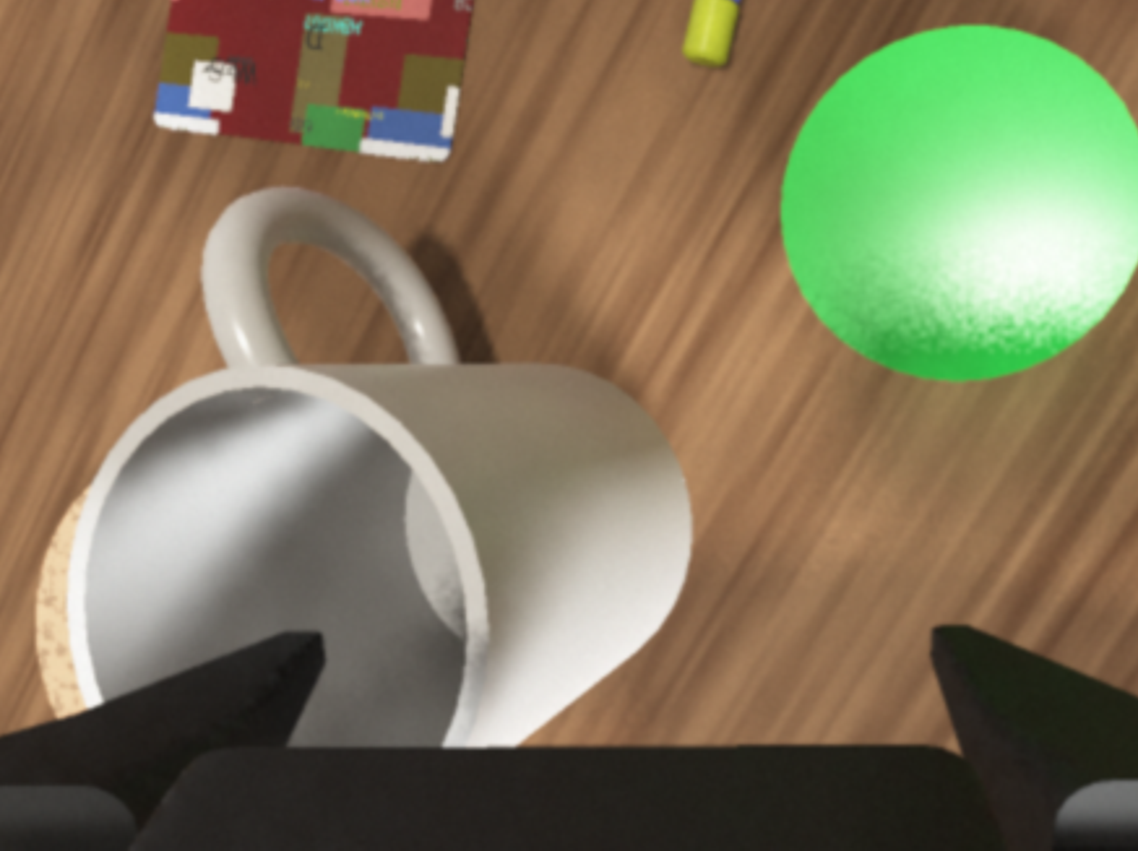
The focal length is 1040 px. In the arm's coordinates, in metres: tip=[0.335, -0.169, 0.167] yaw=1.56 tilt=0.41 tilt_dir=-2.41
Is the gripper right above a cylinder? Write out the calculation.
Cylinder: pixel (964, 204)
Going straight down, the gripper lands at: (755, 547)
Error right in the picture ≈ 0.044 m
Error up in the picture ≈ 0.063 m
Picture right, in the arm's axes = (cos(yaw), sin(yaw)) = (cos(1.56), sin(1.56)) = (0.011, 1.000)
Picture up, in the arm's axes = (-sin(yaw), cos(yaw)) = (-1.000, 0.011)
Move = error right × picture right + error up × picture up = 0.044 × (0.011, 1.000) + 0.063 × (-1.000, 0.011) = (-0.063, 0.045) m
Target = tip + move = (0.335, -0.169) + (-0.063, 0.045) = (0.272, -0.124) m
Distance to move = √((-0.063)² + 0.045²) = 0.077 m
Lined up (within 0.02 m)? 0.077 ≥ 0.02, so no
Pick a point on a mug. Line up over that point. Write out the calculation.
Mug: pixel (355, 526)
Going straight down, the gripper lands at: (755, 547)
Error right in the picture ≈ -0.080 m
Error up in the picture ≈ 0.005 m
Picture right, in the arm's axes = (cos(yaw), sin(yaw)) = (cos(1.56), sin(1.56)) = (0.011, 1.000)
Picture up, in the arm's axes = (-sin(yaw), cos(yaw)) = (-1.000, 0.011)
Move = error right × picture right + error up × picture up = -0.080 × (0.011, 1.000) + 0.005 × (-1.000, 0.011) = (-0.006, -0.080) m
Target = tip + move = (0.335, -0.169) + (-0.006, -0.080) = (0.329, -0.249) m
Distance to move = √((-0.006)² + (-0.080)²) = 0.080 m
Lined up already (within 0.02 m)? 0.080 ≥ 0.02, so no
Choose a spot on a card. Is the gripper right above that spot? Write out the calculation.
Card: pixel (321, 32)
Going straight down, the gripper lands at: (755, 547)
Error right in the picture ≈ -0.103 m
Error up in the picture ≈ 0.119 m
Picture right, in the arm's axes = (cos(yaw), sin(yaw)) = (cos(1.56), sin(1.56)) = (0.011, 1.000)
Picture up, in the arm's axes = (-sin(yaw), cos(yaw)) = (-1.000, 0.011)
Move = error right × picture right + error up × picture up = -0.103 × (0.011, 1.000) + 0.119 × (-1.000, 0.011) = (-0.120, -0.102) m
Target = tip + move = (0.335, -0.169) + (-0.120, -0.102) = (0.215, -0.271) m
Distance to move = √((-0.120)² + (-0.102)²) = 0.157 m
Lined up (within 0.02 m)? 0.157 ≥ 0.02, so no
